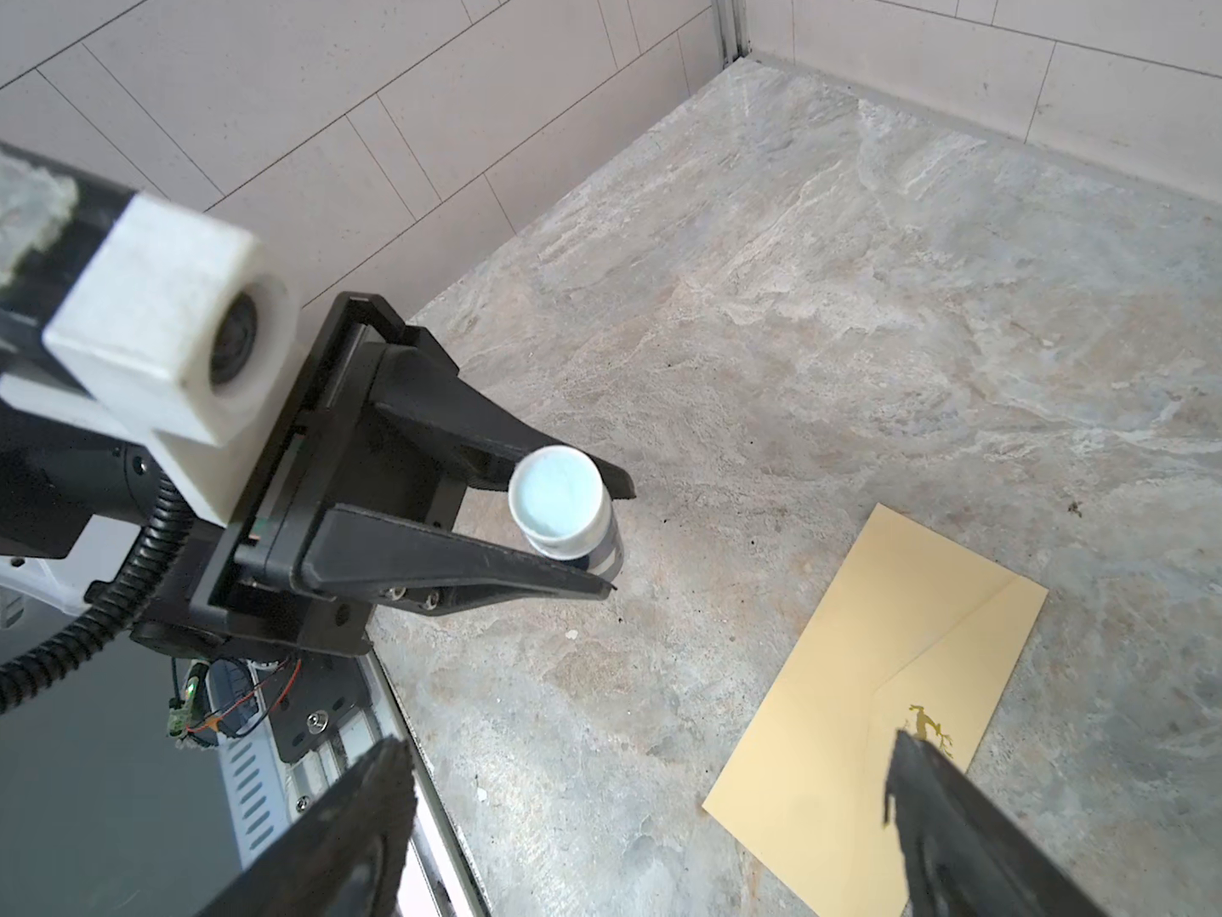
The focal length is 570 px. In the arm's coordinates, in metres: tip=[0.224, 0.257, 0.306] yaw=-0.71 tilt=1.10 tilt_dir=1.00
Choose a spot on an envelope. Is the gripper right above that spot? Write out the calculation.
Envelope: at (907, 649)
Going straight down, the gripper lands at: (772, 848)
Error right in the picture ≈ 0.096 m
Error up in the picture ≈ 0.096 m
Picture right, in the arm's axes = (cos(yaw), sin(yaw)) = (cos(-0.71), sin(-0.71)) = (0.758, -0.652)
Picture up, in the arm's axes = (-sin(yaw), cos(yaw)) = (0.652, 0.758)
Move = error right · picture right + error up · picture up = 0.096 · (0.758, -0.652) + 0.096 · (0.652, 0.758) = (0.135, 0.010) m
New position = tip + move = (0.224, 0.257) + (0.135, 0.010) = (0.359, 0.267) m
Length of the move = √(0.135² + 0.010²) = 0.135 m
Lined up (within 0.02 m)? 0.135 ≥ 0.02, so no
